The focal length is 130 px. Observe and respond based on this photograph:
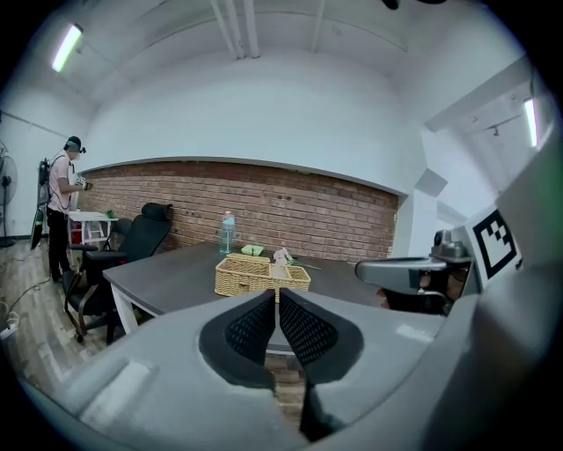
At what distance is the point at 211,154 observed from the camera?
909 millimetres

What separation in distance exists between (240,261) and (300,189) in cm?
76.7

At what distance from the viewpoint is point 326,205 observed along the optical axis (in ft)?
3.485

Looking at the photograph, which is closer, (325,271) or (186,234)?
(325,271)

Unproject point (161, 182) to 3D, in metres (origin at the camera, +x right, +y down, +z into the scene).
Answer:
(-1.210, -0.417, 1.046)

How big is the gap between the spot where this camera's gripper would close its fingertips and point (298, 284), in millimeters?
328

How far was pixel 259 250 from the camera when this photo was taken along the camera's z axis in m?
0.939

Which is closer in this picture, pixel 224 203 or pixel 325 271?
pixel 325 271

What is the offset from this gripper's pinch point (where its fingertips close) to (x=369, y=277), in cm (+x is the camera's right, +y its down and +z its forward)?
(9.0, 0.7, 1.7)

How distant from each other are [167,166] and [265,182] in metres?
1.045

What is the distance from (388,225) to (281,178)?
109.8 cm

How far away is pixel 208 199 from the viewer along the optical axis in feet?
3.456

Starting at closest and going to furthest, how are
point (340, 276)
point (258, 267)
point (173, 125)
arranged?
point (258, 267), point (340, 276), point (173, 125)

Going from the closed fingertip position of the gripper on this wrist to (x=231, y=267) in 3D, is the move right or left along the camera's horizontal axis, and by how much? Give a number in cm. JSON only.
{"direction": "left", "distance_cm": 20.6}

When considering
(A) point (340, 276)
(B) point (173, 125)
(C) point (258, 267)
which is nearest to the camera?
(C) point (258, 267)

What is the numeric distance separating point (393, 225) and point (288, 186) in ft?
3.580

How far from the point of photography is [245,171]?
3.442ft

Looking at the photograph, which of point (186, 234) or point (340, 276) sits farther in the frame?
point (186, 234)

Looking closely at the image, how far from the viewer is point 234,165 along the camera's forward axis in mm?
1046

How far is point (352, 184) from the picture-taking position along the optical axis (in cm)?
105.9

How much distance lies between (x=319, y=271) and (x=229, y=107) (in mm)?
1473

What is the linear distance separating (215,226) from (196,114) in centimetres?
106.3

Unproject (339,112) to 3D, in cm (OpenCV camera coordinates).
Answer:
(50.7, -97.3, 90.1)

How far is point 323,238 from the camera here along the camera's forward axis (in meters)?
1.068

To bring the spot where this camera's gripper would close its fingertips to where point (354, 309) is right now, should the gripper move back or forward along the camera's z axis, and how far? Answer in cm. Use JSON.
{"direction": "back", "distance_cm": 4.3}

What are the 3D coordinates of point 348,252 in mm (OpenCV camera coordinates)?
(593, 249, 1073)

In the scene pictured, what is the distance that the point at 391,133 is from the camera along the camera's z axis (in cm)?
91.0
